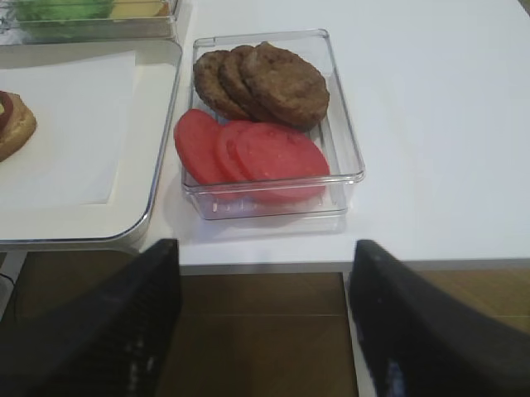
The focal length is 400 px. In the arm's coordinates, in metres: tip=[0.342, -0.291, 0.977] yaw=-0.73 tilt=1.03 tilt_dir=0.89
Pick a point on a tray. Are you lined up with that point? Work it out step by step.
Tray: at (114, 219)
Where the gripper would land if it went straight down: (285, 384)
Error right in the image: about -0.135 m
Error up in the image: about 0.122 m
Image right, in the arm's axes = (cos(yaw), sin(yaw)) = (cos(-0.73), sin(-0.73)) = (0.745, -0.667)
Image up, in the arm's axes = (-sin(yaw), cos(yaw)) = (0.667, 0.745)
Move = error right * image right + error up * image up = -0.135 * (0.745, -0.667) + 0.122 * (0.667, 0.745) = (-0.019, 0.181) m
New position = tip + move = (0.342, -0.291) + (-0.019, 0.181) = (0.323, -0.110) m
Distance to move = sqrt((-0.019)^2 + 0.181^2) = 0.182 m
Lined up (within 0.02 m)? 0.182 >= 0.02, so no
